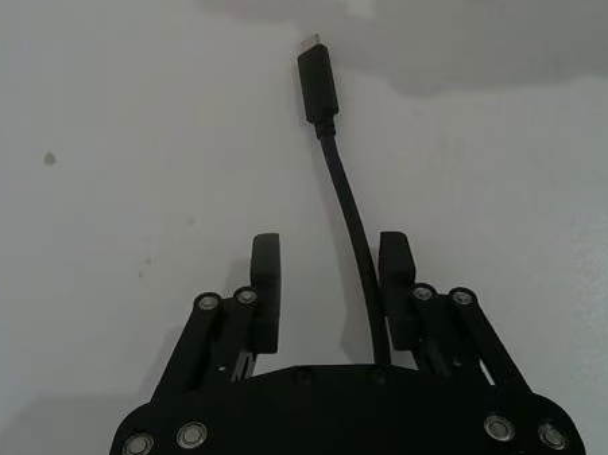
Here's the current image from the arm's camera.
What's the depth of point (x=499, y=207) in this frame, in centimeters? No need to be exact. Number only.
18
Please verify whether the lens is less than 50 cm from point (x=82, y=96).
yes
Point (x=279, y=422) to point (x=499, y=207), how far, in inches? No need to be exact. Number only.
4
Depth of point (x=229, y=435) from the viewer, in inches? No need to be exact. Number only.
4
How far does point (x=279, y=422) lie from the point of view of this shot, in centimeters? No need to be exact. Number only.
10
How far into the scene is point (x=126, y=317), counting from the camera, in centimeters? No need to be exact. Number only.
19
